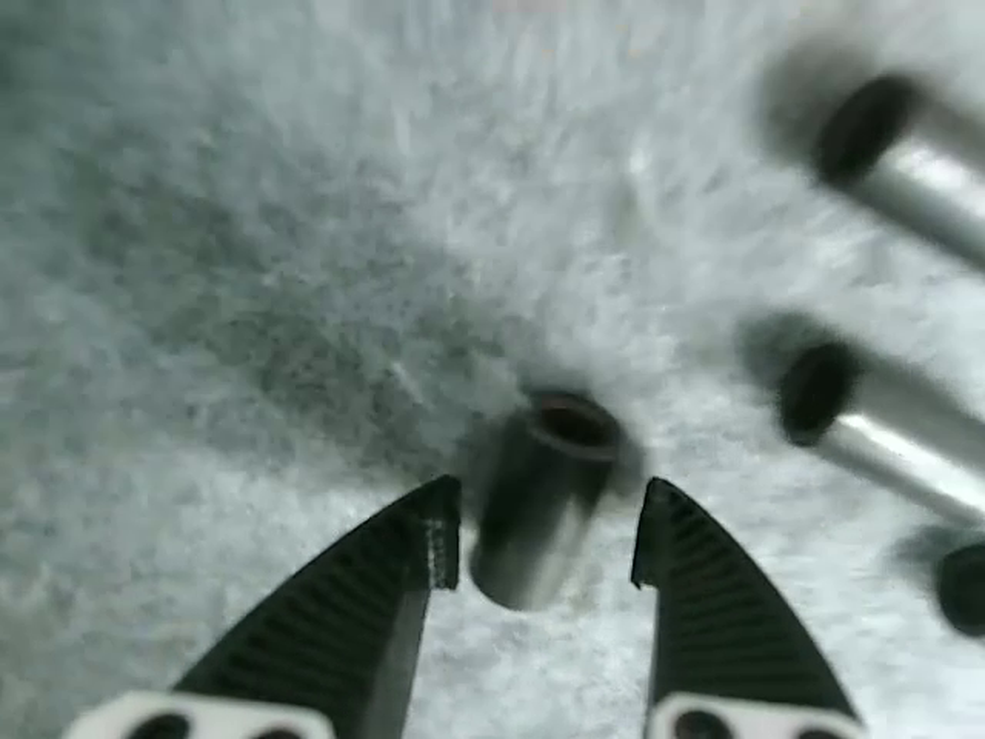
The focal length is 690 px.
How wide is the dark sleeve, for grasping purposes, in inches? 0.7
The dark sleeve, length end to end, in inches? 1.6
